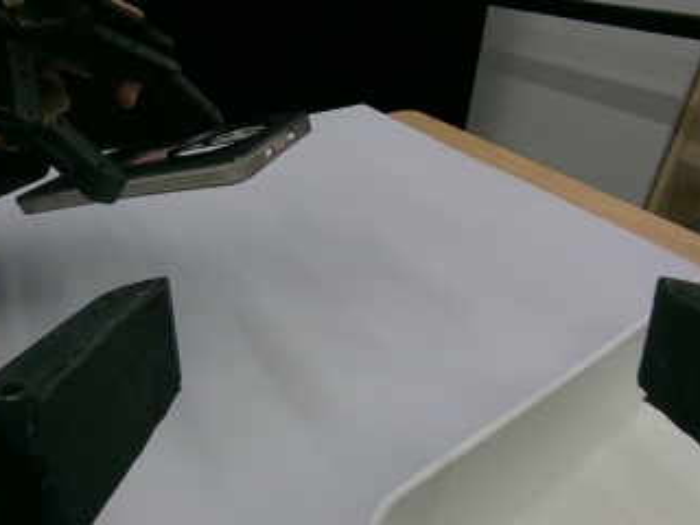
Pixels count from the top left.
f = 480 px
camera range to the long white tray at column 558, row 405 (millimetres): 177
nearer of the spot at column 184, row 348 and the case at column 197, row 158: case at column 197, row 158
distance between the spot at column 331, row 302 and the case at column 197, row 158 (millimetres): 157
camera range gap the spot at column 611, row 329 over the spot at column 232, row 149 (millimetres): 101
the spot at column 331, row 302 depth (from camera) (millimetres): 348
